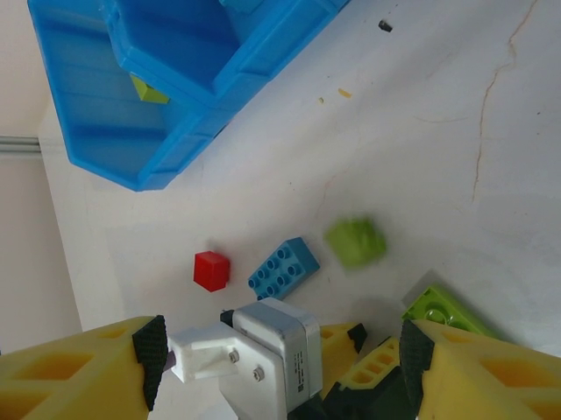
> Relative to my gripper, is the lime green brick at x=435, y=305 on the left or the right?
right
> My fingers vs the blue lego at x=291, y=264: how far apart, left to right in inches? Positive means left.
-0.3
